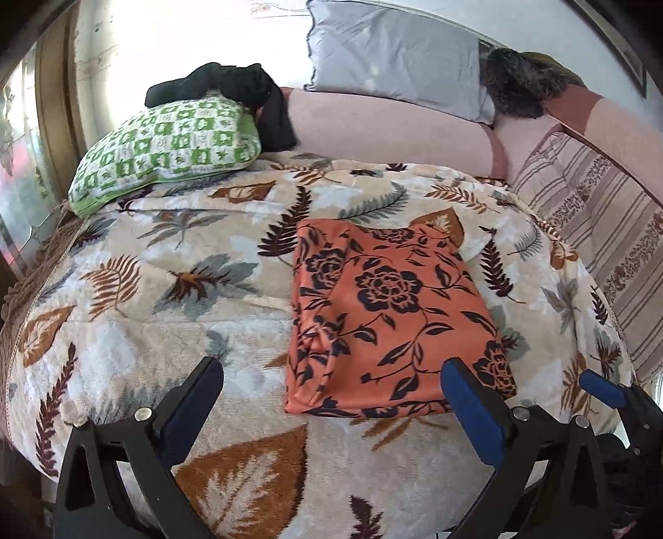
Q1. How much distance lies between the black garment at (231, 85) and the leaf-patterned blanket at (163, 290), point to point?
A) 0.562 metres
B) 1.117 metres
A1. A)

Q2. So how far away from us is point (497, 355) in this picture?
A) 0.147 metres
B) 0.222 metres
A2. B)

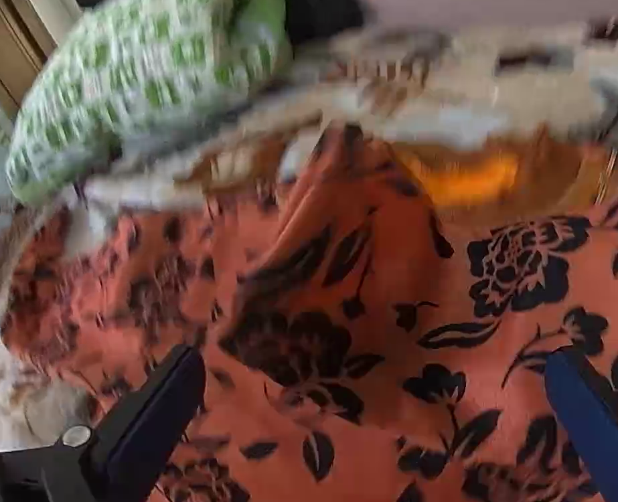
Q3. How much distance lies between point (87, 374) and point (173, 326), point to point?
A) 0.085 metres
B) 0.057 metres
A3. A)

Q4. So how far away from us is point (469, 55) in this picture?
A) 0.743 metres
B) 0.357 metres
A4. B)

